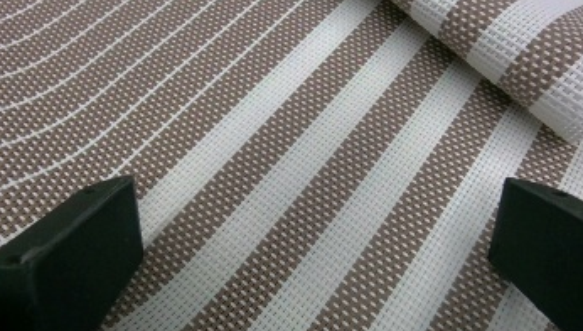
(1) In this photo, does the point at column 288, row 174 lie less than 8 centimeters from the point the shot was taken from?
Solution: No
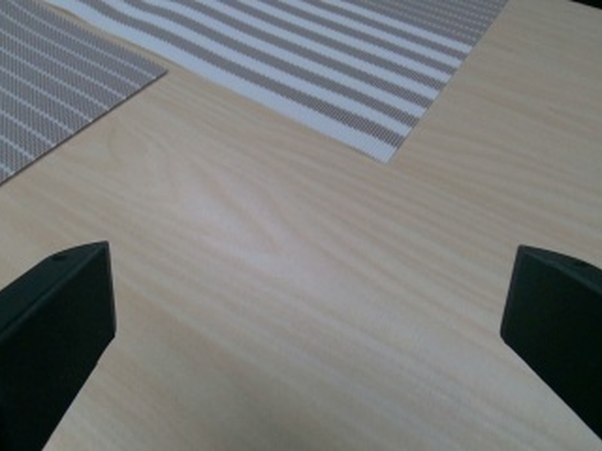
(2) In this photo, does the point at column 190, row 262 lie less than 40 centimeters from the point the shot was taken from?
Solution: Yes
